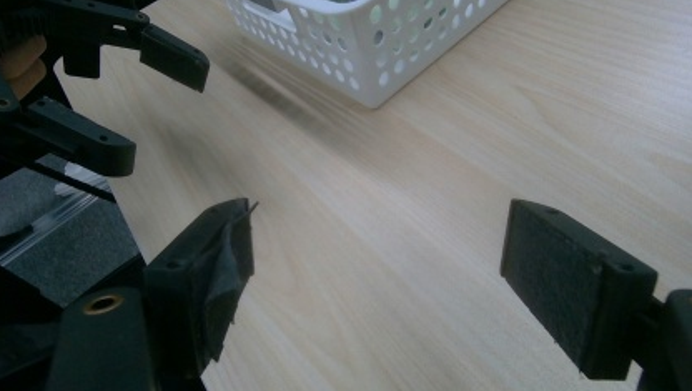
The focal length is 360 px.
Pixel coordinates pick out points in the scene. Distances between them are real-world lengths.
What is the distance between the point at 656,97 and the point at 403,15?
15.6 cm

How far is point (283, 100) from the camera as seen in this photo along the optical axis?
0.953 feet

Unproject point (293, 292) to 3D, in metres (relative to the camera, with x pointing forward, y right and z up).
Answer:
(0.199, -0.029, -0.053)

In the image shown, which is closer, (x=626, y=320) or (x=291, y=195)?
(x=626, y=320)

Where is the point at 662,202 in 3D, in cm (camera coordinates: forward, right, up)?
(17.9, 15.7, -0.3)

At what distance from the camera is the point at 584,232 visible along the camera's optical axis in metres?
0.078

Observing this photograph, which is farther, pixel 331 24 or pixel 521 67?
pixel 521 67

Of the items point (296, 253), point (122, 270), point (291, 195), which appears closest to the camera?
point (296, 253)

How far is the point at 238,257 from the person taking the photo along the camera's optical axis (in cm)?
8.5

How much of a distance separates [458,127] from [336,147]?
8.1cm

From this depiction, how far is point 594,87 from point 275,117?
21.8cm

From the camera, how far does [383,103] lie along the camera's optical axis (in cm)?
26.1

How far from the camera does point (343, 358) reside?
17.4cm

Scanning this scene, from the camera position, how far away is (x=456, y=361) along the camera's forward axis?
0.532 feet

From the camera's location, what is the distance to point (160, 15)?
427 millimetres

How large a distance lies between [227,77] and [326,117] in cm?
12.1

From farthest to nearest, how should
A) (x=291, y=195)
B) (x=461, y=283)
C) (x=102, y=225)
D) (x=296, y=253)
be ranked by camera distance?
(x=102, y=225)
(x=291, y=195)
(x=296, y=253)
(x=461, y=283)

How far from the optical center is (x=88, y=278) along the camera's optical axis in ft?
3.518

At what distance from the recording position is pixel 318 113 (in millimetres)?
272

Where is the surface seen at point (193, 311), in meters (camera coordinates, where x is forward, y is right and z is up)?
(0.065, -0.028, -0.021)

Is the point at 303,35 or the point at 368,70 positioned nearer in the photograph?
the point at 368,70

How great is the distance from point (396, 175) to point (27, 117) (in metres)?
0.187

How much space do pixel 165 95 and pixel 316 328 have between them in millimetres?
268
